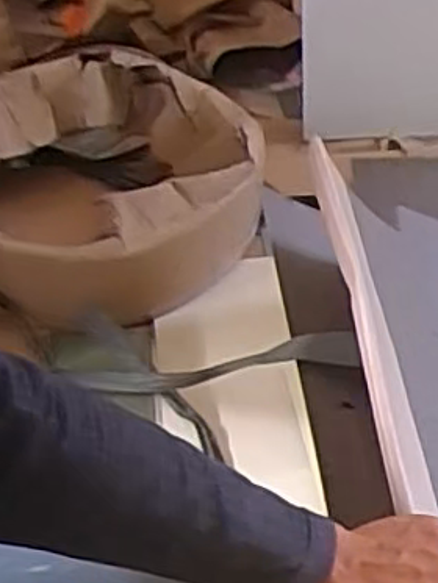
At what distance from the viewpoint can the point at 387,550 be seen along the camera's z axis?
0.547 m

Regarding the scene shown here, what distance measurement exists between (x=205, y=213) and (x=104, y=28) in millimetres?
446

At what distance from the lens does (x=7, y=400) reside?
0.449 m

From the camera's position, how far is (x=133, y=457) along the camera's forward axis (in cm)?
48.3

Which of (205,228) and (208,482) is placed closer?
(208,482)

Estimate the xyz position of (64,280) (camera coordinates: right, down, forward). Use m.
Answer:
(-0.149, -0.009, 0.924)

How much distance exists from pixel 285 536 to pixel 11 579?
0.681 ft

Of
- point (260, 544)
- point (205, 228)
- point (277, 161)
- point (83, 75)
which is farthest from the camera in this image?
point (277, 161)

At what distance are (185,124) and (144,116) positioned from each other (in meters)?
0.058

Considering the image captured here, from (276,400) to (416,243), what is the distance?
0.212 metres

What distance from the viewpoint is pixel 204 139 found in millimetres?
1082

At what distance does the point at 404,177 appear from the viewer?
1.080 meters

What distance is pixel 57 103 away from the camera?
1.082 meters

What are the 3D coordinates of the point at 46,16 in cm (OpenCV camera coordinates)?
(-24.0, -38.1, 137.8)

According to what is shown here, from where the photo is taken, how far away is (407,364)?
820 millimetres

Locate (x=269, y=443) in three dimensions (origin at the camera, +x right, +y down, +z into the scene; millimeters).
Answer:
(50, 148, 908)

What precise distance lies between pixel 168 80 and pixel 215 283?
0.850 ft

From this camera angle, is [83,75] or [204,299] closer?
[204,299]

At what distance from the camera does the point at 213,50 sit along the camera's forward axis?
131.8 cm

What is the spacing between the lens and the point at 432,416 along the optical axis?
79.1 centimetres

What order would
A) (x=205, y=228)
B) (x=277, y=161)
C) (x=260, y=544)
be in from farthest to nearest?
(x=277, y=161) > (x=205, y=228) > (x=260, y=544)

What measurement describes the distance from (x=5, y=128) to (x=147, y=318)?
0.905ft
